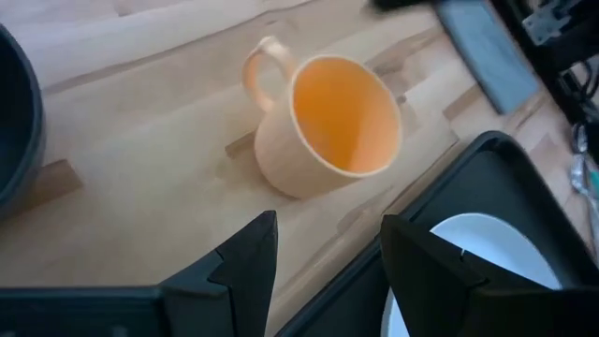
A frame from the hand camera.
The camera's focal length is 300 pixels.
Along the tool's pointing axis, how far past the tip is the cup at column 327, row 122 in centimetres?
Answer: 16.7 cm.
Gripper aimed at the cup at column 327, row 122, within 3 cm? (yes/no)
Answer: Yes.
